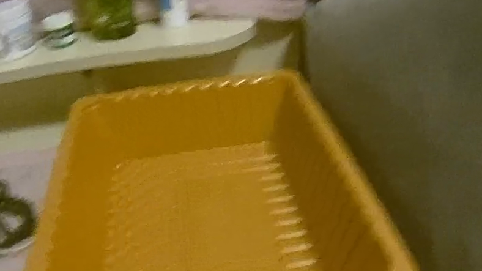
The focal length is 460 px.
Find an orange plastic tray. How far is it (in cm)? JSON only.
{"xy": [208, 213], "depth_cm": 38.0}
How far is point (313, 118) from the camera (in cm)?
35.6
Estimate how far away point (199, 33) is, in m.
0.440
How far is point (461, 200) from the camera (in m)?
0.256
